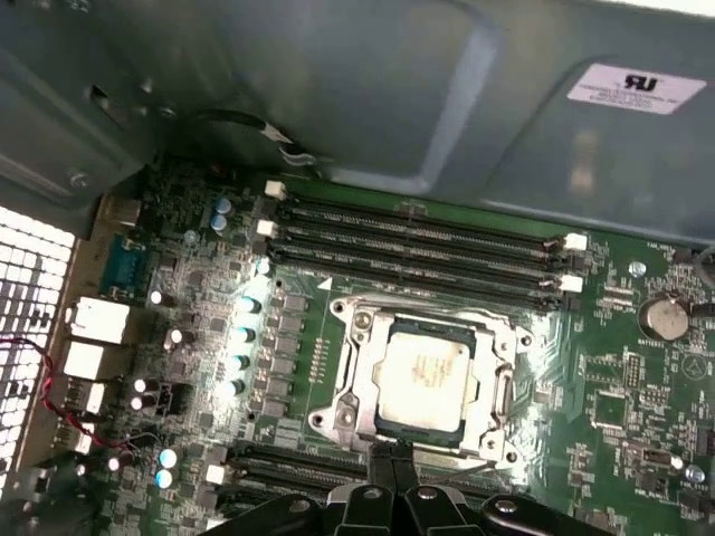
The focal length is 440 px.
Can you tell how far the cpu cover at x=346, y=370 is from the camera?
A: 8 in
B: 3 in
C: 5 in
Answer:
A
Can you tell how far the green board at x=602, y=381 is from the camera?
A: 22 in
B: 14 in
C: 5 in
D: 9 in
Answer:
D
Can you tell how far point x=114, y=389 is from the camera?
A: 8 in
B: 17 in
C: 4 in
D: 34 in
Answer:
A
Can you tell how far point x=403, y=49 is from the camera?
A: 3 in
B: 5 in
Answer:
B
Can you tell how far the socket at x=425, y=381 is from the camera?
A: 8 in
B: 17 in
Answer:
A
